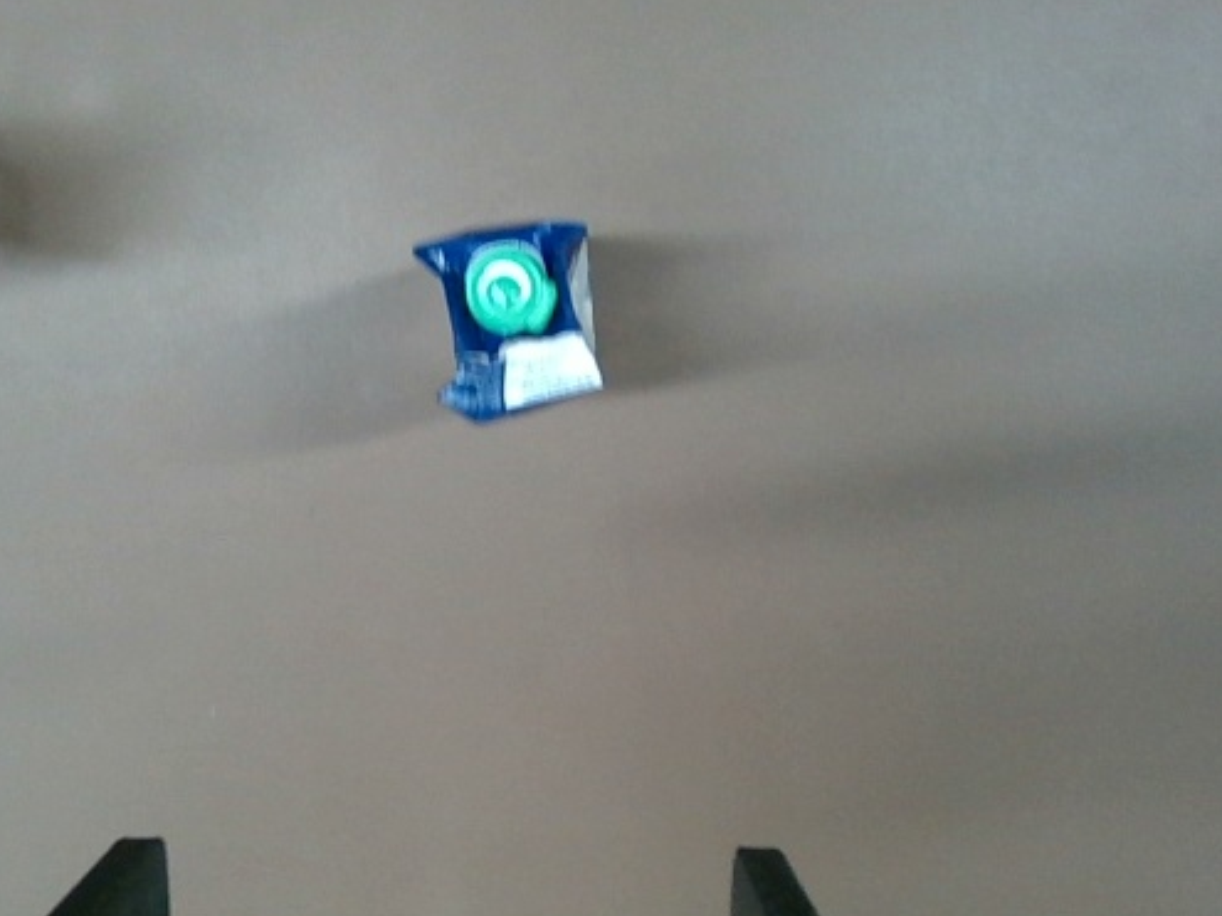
the green cap physical width - 3.2 centimeters
the green cap depth estimate - 36.5 centimeters
